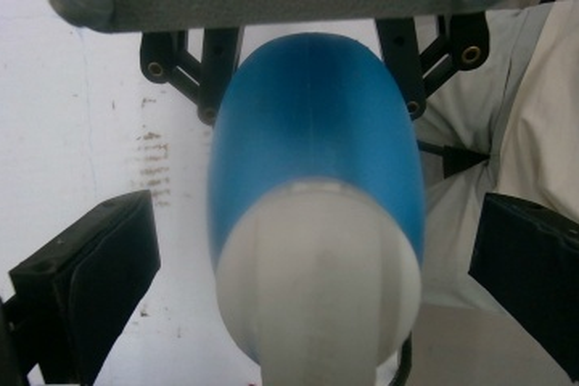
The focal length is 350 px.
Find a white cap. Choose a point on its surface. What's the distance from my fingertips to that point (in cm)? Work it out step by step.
Where the fingertips would meet: pixel (310, 216), depth ≈ 11.4 cm
White cap: pixel (319, 285), depth ≈ 4.7 cm
Forward = object depth - fingertip depth = 4.7 - 11.4 = -6.7 cm
Right of the fingertips ≈ -0.4 cm
Down from the fingertips ≈ 0.5 cm
Total distance = √(forward² + right² + down²) = √((-6.7)² + (-0.4)² + 0.5²) = 6.7 cm
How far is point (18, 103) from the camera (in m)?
0.34
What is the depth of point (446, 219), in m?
0.47
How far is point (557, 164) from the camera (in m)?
0.37
